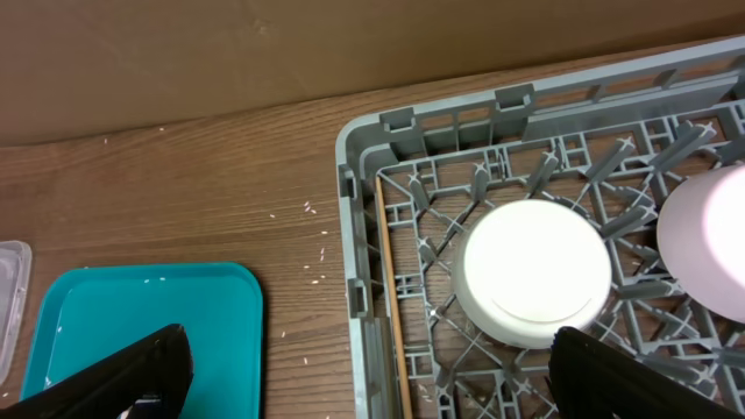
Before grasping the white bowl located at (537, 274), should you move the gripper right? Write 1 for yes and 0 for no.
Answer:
1
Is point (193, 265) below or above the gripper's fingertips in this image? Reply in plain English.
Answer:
Point (193, 265) appears above the gripper's fingertips in the image.
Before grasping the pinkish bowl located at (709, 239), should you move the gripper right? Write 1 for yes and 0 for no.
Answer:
1
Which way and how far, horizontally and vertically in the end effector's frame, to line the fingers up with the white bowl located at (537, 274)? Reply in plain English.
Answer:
To center the white bowl located at (537, 274) on the tool axis, the gripper moves 11.5 cm to the right and 7.9 cm down.
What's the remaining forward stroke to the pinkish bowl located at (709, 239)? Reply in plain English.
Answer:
Projected onto the approach axis, the distance from the fingertips to the pinkish bowl located at (709, 239) comes to 14.6 cm.
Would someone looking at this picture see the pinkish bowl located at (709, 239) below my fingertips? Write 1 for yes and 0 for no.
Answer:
0.
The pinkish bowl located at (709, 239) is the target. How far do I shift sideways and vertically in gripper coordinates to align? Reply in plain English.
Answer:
The in-plane displacement from the gripper axis to the pinkish bowl located at (709, 239) amounts to 22.3 cm to the right and 5.0 cm down.
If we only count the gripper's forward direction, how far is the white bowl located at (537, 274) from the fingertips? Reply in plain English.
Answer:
The approach-axis offset between the TCP and the white bowl located at (537, 274) is 14.7 cm.
